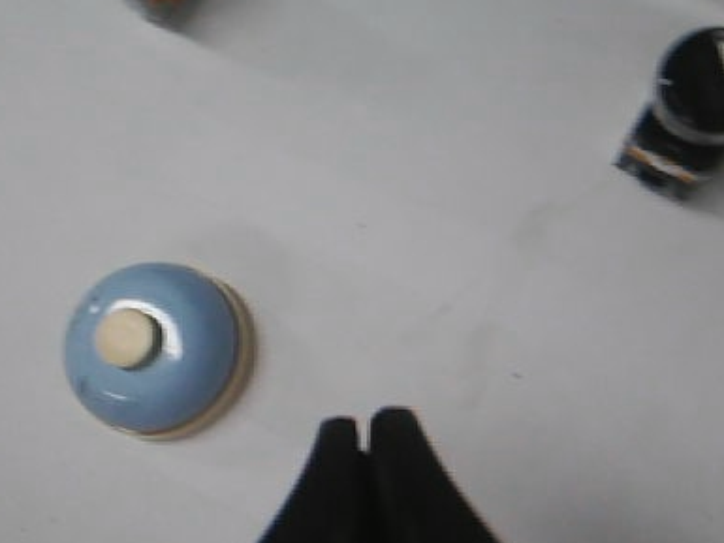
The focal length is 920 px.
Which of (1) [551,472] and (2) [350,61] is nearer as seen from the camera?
(1) [551,472]

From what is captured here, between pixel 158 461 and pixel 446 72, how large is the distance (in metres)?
0.17

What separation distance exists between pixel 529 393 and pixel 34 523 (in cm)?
16.9

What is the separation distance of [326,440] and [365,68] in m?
0.24

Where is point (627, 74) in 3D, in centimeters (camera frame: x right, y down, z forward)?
(9.3, -6.9, 31.9)

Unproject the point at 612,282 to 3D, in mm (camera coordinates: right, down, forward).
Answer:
(84, 4, 308)

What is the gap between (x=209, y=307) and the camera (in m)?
0.30

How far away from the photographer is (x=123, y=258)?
326 mm

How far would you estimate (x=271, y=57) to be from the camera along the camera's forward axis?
1.099 ft

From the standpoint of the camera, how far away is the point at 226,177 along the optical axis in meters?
0.33

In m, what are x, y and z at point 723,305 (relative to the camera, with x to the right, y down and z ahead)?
(0.119, 0.011, 0.304)

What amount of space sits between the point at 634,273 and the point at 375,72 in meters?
0.12

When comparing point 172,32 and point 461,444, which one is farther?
point 172,32

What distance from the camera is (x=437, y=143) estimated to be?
0.32 metres

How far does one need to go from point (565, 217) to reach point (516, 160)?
26 millimetres

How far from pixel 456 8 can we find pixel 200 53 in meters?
0.10

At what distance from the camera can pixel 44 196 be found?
33.4 centimetres

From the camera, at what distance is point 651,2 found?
32.2cm

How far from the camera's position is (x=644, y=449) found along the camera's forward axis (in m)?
0.30

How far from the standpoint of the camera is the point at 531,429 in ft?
0.99

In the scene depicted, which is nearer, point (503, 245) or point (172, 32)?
point (503, 245)
